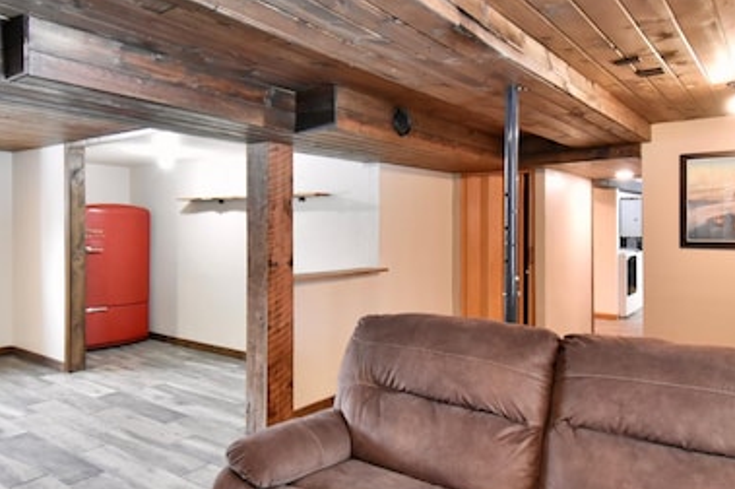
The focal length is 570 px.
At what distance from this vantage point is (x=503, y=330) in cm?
218

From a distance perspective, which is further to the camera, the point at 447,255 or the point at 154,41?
the point at 447,255

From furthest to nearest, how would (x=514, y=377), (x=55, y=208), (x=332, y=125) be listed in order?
(x=55, y=208)
(x=332, y=125)
(x=514, y=377)

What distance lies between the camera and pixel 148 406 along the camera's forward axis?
14.2ft

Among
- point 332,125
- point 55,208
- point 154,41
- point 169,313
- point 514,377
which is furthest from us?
point 169,313

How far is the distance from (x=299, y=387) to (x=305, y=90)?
212 cm

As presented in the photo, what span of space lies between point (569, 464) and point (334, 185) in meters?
3.63

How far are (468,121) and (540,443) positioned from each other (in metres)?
2.81

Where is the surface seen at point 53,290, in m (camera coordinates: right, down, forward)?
(-2.97, 0.43, 5.37)

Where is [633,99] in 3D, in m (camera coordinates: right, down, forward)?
(1.73, -0.94, 3.67)

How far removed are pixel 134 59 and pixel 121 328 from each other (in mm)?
4577

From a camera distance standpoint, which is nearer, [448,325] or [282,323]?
[448,325]

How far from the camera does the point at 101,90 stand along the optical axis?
7.73ft

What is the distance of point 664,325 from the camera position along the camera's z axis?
14.6ft

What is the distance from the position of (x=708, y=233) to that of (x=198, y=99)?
3727 millimetres

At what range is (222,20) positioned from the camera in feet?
7.19

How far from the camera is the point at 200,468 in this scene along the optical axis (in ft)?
10.6

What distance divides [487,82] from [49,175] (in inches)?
177

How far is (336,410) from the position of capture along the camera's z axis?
7.78ft

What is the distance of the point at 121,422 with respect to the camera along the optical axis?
13.0ft

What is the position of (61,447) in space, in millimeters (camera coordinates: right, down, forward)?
(-1897, 1255, 3523)

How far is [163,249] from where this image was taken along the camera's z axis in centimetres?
672

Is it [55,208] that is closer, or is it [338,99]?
[338,99]
